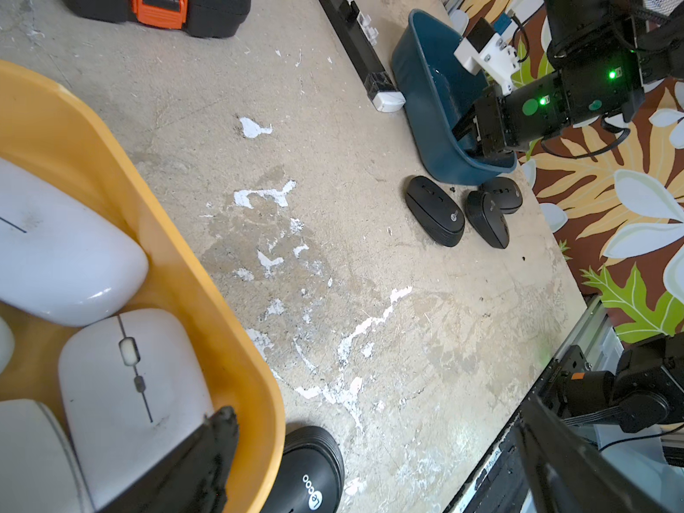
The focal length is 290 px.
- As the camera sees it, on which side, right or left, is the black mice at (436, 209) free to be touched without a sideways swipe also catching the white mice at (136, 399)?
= right
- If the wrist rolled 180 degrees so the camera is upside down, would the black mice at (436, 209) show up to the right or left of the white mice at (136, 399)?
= left
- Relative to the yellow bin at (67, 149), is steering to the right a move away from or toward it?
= away from
